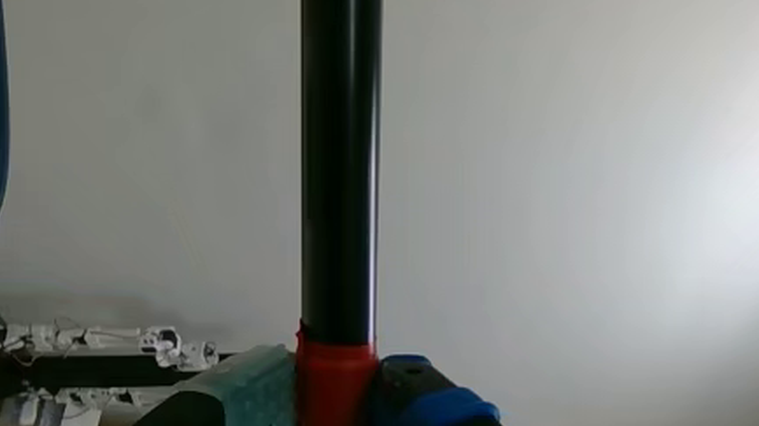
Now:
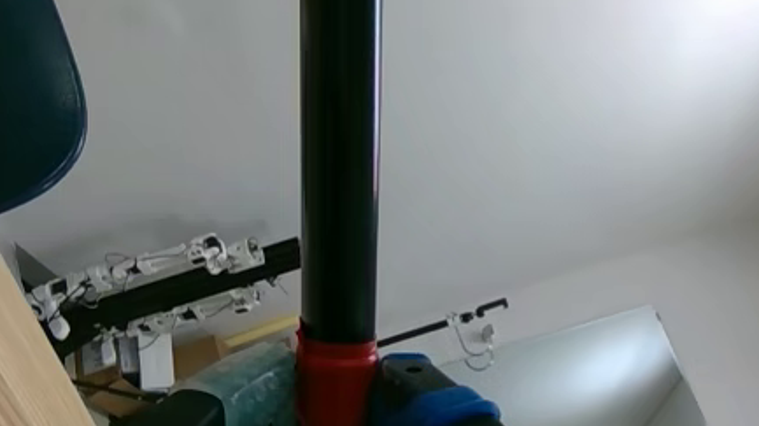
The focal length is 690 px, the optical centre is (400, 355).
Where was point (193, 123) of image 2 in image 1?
[184, 218]
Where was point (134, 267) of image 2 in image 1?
[81, 337]
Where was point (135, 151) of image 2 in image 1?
[119, 227]
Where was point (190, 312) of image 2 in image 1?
[127, 396]
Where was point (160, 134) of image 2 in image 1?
[148, 218]
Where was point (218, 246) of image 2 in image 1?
[173, 341]
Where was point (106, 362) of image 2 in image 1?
[23, 421]
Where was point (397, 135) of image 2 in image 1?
[383, 284]
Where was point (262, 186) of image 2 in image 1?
[236, 295]
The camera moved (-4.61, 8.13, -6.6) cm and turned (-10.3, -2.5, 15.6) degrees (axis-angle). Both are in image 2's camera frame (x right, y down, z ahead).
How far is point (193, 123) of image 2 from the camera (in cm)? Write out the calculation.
Match in image 1: (184, 218)
Lens distortion: small
With the camera's turn undone = (184, 218) rotated by (10.3, 2.5, -15.6) degrees = (161, 150)
Shift in x = 161 - 193 = -32 px
Pixels from centre = 161 - 400 = -239 px
Depth = (focal length * move right - pixels from centre * move ahead) / shift = (690 * (-4.61) - (-239) * (-6.6)) / (-32) = (-3180.9 - 1577.4) / (-32) = -4758.3 / (-32) = 148.7 cm
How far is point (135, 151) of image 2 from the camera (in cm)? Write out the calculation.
Match in image 1: (119, 227)
Lens distortion: small
With the camera's turn undone = (119, 227) rotated by (10.3, 2.5, -15.6) degrees = (101, 178)
Shift in x = 101 - 135 = -34 px
Pixels from centre = 101 - 400 = -299 px
Depth = (focal length * move right - pixels from centre * move ahead) / shift = (690 * (-4.61) - (-299) * (-6.6)) / (-34) = (-3180.9 - 1973.4) / (-34) = -5154.3 / (-34) = 151.6 cm
